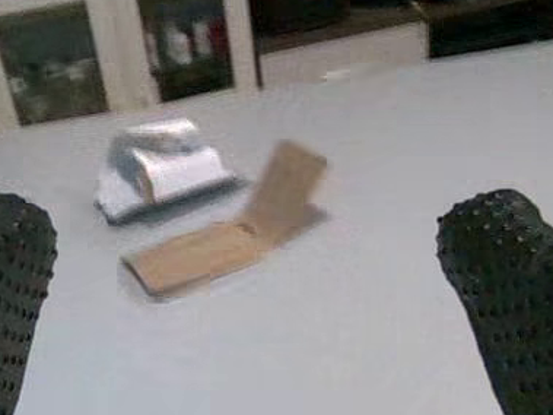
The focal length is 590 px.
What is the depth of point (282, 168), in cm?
39.6
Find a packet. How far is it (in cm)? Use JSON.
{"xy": [158, 167], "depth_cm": 42.5}
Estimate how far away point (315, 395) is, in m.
0.26
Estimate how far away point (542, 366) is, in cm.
7.7
